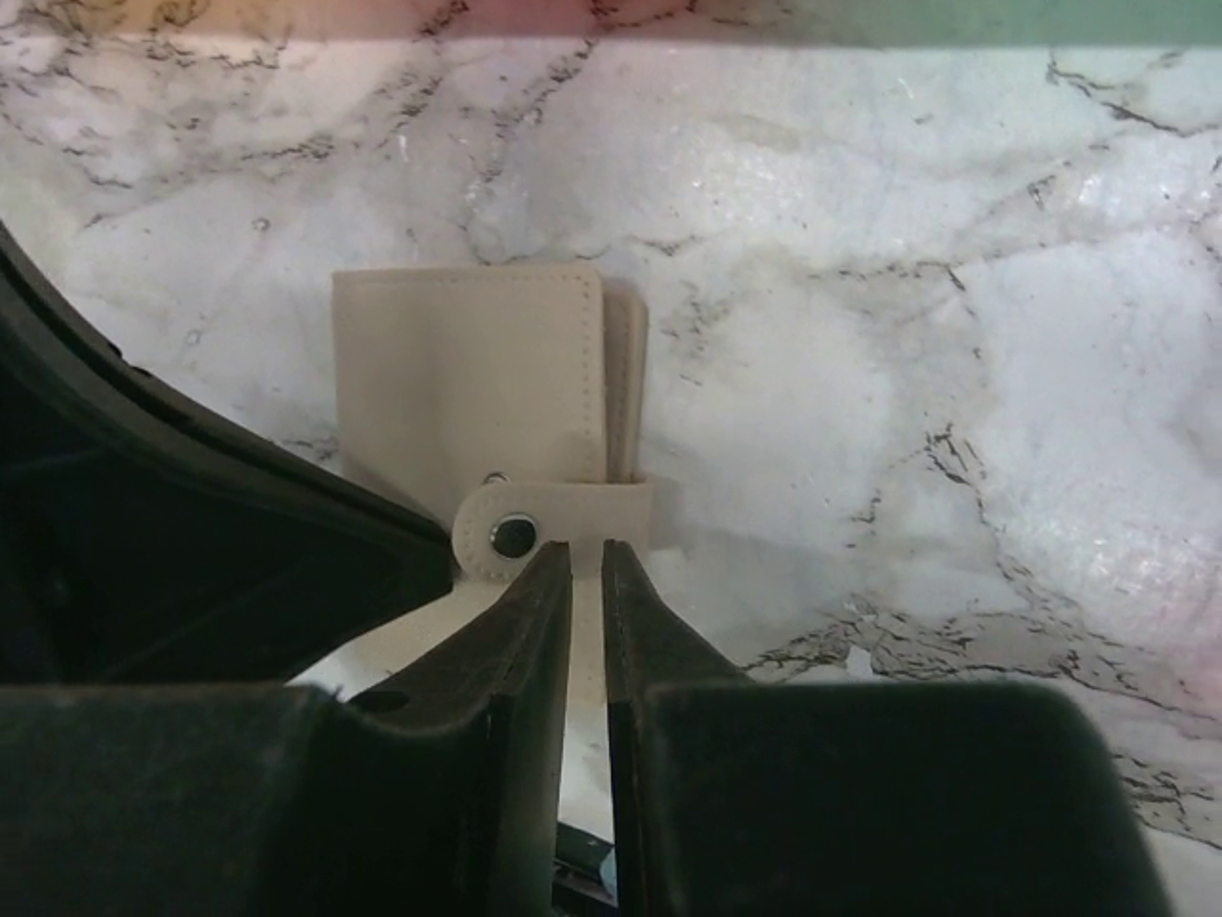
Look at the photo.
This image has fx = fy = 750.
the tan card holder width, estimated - 7.7 cm
